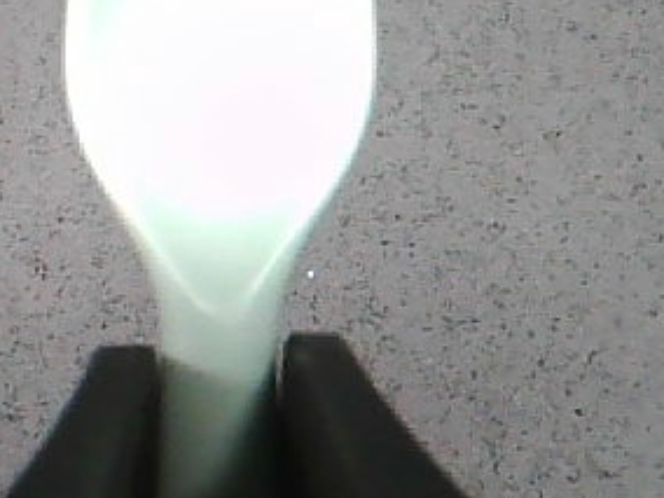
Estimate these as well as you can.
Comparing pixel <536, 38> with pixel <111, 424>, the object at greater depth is pixel <536, 38>.
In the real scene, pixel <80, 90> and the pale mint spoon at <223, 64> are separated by 15 mm, point to point.
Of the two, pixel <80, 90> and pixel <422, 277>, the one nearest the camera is pixel <80, 90>.
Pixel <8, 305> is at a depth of 396 mm.
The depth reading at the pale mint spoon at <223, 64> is 112 mm.
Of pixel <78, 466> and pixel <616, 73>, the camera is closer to pixel <78, 466>.
